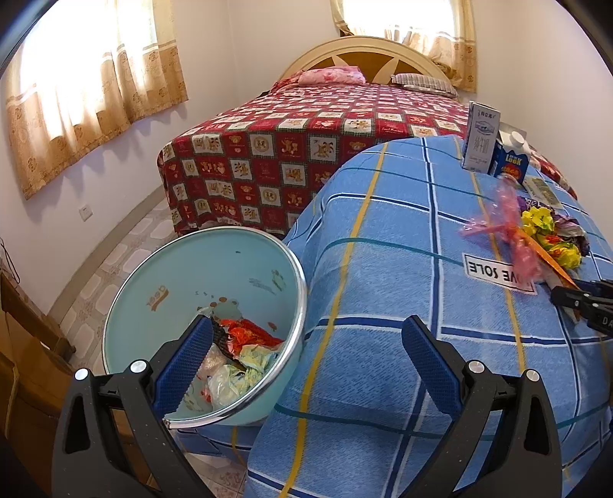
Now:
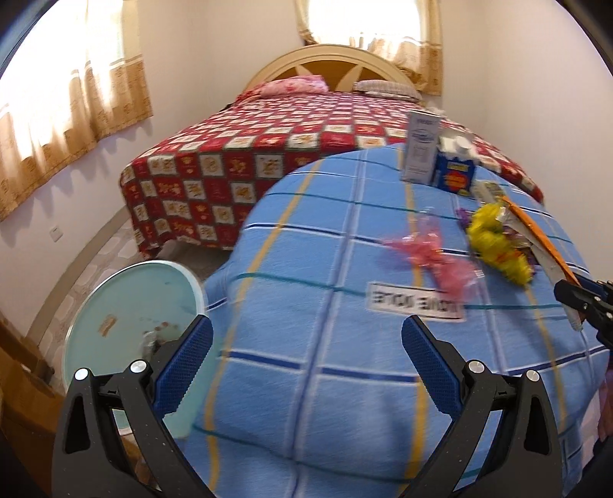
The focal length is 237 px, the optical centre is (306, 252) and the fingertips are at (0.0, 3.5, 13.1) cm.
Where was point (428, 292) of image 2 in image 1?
[508, 267]
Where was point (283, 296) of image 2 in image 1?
[392, 260]
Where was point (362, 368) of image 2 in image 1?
[474, 328]
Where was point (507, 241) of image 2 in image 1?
[558, 230]
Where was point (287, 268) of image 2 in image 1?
[388, 235]
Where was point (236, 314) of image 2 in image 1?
[342, 279]
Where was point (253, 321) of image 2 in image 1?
[365, 285]
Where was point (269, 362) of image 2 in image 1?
[391, 324]
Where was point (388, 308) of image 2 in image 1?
[482, 277]
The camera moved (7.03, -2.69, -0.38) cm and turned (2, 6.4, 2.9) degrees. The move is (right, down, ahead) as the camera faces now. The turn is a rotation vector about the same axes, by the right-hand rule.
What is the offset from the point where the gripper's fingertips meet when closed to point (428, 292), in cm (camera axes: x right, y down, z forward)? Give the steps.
Match in image 1: (508, 267)
Lens distortion: too large to triangulate
Depth ≈ 20.3 cm
Right of the camera ≈ 11.7 cm
Down from the camera ≈ 3.9 cm
Offset = (right, down, depth) − fingertips = (11.7, 3.9, 20.3) − (0.0, 3.5, 13.1) = (11.7, 0.4, 7.2) cm
If I closed now, would that point be between the fingertips? no
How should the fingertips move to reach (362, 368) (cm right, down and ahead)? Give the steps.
Match in image 1: (474, 328)
Lens distortion: too large to triangulate
Depth ≈ 14.9 cm
Right of the camera ≈ 3.9 cm
Down from the camera ≈ 8.2 cm
Offset = (right, down, depth) − fingertips = (3.9, 8.2, 14.9) − (0.0, 3.5, 13.1) = (3.9, 4.7, 1.8) cm
If I closed now, would that point be between the fingertips? no
